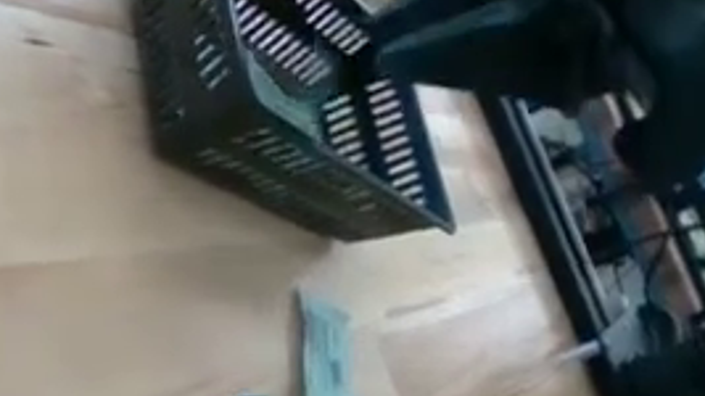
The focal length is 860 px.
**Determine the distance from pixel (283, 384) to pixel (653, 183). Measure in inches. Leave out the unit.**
6.0

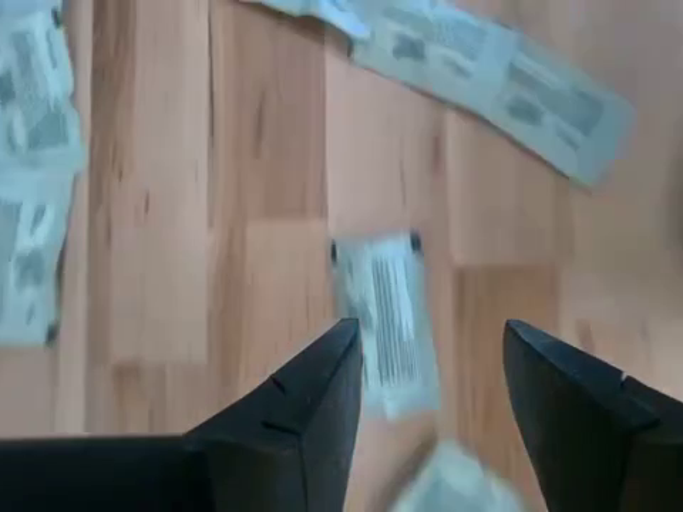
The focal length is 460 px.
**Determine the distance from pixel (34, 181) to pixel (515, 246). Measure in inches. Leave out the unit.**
7.0

